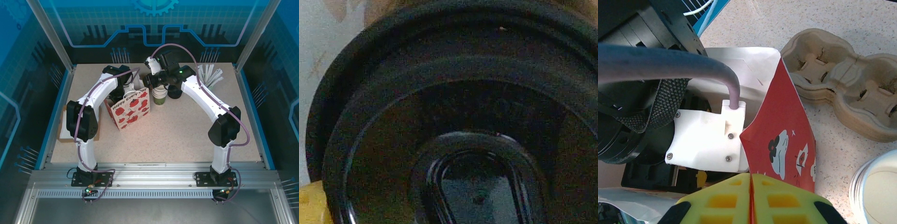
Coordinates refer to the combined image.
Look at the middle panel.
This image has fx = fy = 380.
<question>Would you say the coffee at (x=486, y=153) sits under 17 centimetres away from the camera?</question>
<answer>yes</answer>
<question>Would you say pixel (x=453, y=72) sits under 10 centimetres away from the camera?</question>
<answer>yes</answer>
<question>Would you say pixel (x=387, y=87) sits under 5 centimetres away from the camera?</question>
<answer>no</answer>
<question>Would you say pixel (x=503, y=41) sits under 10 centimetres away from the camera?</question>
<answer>yes</answer>
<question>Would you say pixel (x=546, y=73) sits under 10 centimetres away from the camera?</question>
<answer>yes</answer>
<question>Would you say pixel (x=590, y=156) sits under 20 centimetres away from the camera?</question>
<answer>yes</answer>
